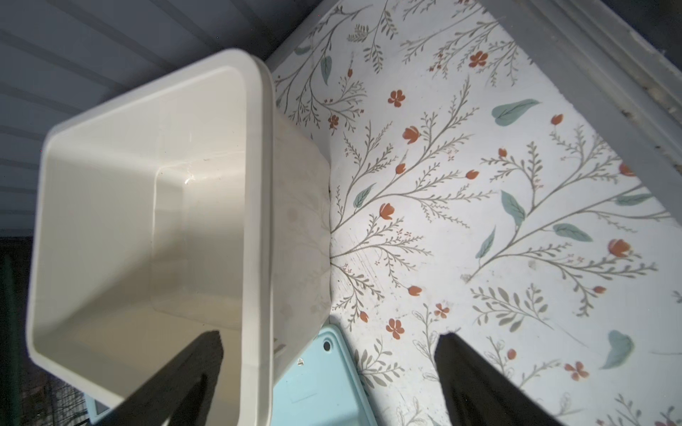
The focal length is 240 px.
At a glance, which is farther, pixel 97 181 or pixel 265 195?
pixel 97 181

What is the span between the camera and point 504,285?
0.650 feet

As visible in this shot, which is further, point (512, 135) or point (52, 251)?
point (52, 251)

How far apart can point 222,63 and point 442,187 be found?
0.20m

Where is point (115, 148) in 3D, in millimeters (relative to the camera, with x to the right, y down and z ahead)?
(-243, -63, 270)

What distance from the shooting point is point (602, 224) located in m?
0.18

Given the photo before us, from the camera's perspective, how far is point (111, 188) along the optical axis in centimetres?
28.2

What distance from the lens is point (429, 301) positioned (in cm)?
22.1

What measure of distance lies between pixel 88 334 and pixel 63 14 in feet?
0.92

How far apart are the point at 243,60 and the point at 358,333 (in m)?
0.24

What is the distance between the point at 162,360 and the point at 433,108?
1.084 ft

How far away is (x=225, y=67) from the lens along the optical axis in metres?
0.14

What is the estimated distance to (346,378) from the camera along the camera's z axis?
230 millimetres

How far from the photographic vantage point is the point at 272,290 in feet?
0.42

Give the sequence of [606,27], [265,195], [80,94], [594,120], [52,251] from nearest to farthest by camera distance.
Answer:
1. [265,195]
2. [594,120]
3. [606,27]
4. [52,251]
5. [80,94]

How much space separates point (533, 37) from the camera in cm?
20.6

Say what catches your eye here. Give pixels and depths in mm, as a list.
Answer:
- storage box (258,184): 130 mm
- floral mat (480,184): 210 mm

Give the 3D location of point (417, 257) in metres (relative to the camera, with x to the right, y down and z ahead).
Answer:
(0.083, 0.043, 0.228)
